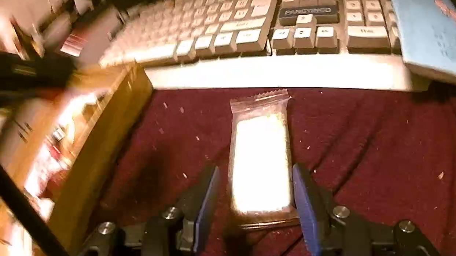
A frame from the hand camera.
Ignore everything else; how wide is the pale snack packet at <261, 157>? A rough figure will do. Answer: 38 mm
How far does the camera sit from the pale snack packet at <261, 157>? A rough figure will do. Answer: 130 mm
